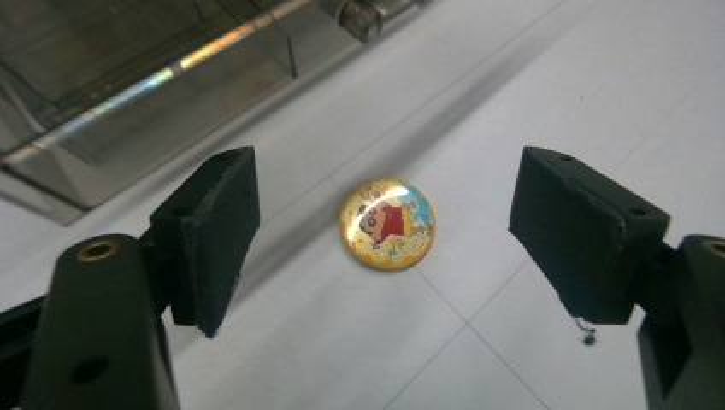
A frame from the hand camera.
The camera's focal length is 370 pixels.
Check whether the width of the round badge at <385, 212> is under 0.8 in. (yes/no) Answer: no
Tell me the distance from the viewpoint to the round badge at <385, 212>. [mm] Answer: 167
